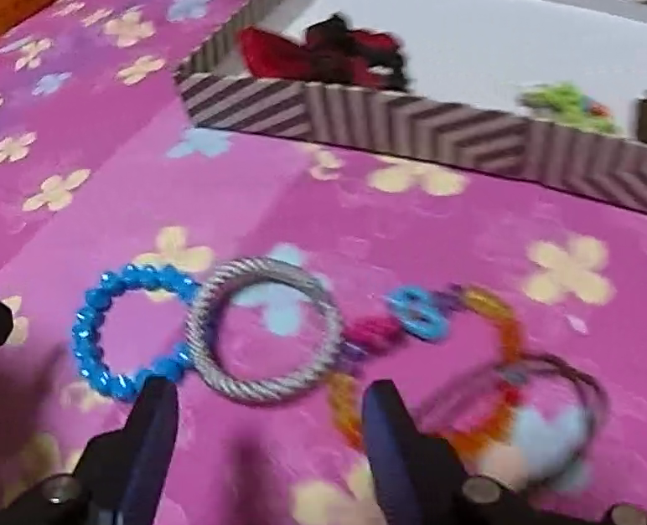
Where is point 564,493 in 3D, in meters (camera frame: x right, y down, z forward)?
(0.077, 0.071, 0.135)

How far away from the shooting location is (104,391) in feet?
0.569

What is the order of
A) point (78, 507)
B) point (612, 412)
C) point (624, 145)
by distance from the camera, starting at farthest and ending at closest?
point (624, 145) → point (612, 412) → point (78, 507)

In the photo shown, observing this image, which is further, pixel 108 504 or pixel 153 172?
pixel 153 172

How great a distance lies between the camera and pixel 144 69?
346mm

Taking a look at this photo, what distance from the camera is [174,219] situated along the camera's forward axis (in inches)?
9.22

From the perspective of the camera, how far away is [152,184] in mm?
254

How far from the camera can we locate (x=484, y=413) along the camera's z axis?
0.515ft

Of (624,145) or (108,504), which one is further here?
(624,145)

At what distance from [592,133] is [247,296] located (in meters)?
0.155

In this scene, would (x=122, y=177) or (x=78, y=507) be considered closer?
(x=78, y=507)

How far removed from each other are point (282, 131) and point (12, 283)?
0.522ft

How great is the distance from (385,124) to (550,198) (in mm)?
82

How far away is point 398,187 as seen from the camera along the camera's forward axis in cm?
22.9

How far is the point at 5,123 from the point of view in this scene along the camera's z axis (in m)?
0.338

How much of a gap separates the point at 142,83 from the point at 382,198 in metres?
0.211

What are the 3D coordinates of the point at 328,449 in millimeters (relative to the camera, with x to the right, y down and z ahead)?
(2, 60, 157)

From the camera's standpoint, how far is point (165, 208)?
24.0 cm

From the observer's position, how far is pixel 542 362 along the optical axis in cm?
16.5

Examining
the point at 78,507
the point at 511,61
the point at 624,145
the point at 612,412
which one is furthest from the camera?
the point at 511,61

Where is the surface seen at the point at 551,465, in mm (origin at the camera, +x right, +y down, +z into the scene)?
(73, 63, 142)

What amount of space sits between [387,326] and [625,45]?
0.279m

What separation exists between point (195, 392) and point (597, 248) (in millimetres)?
169
